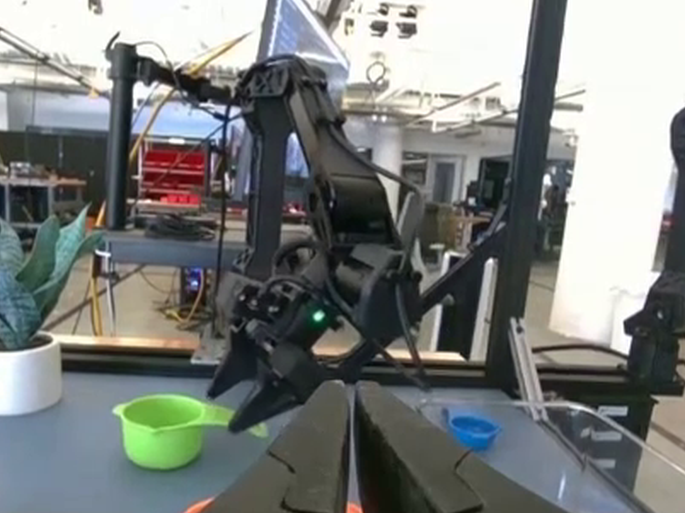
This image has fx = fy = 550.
- How much approach distance remains between the fingertips and the green cup?
- 0.330 m.
- In image terms, is the green cup left of the end effector? Reply YES or NO.
- YES.
- As viewed from the wrist camera, by how much is the green cup above or below the gripper's line?
- 0.231 m down.
